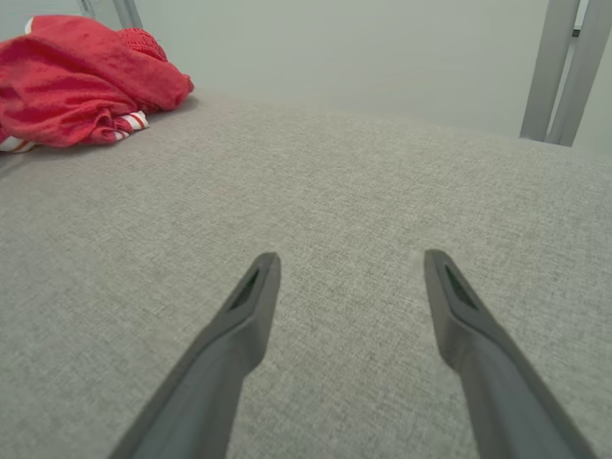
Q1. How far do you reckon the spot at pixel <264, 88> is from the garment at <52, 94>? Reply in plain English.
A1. Approximately 0.572 metres.

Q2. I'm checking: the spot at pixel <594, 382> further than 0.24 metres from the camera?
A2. No

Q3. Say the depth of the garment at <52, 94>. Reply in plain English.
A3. It's roughly 0.314 metres from the lens.

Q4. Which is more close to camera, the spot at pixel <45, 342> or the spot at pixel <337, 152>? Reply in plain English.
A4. The spot at pixel <45, 342>, it seems.

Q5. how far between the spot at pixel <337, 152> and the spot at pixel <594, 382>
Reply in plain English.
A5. Somewhere around 0.200 metres.

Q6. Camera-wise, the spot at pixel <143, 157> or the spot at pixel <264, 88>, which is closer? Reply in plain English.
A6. The spot at pixel <143, 157>, it seems.

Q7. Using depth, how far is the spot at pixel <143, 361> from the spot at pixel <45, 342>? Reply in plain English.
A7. It's about 0.052 metres.

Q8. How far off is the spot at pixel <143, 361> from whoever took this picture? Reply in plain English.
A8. The spot at pixel <143, 361> sits about 0.142 metres away.

